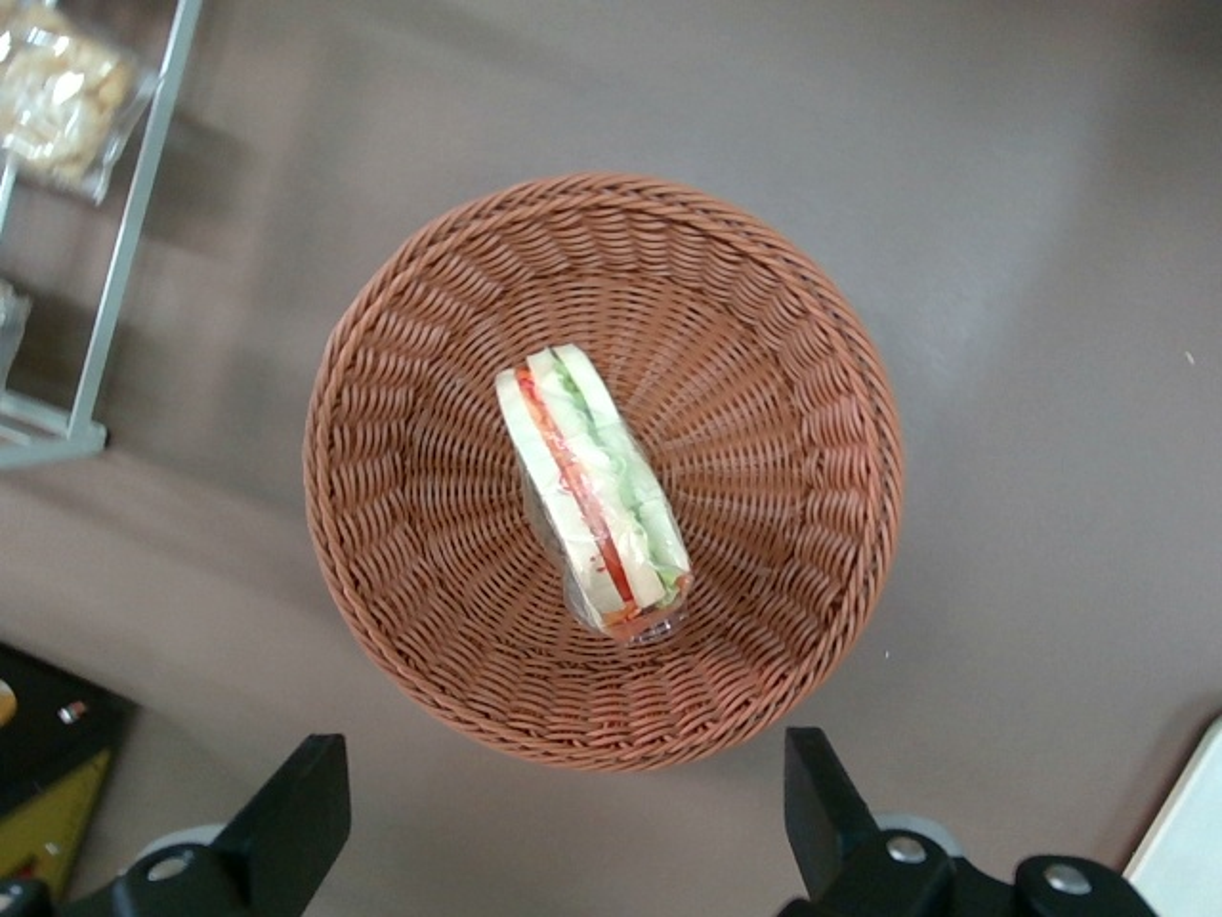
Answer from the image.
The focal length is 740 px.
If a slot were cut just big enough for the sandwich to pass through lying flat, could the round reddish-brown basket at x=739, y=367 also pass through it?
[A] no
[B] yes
[A]
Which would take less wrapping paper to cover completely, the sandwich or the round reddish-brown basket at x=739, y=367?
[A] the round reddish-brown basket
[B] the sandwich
[B]
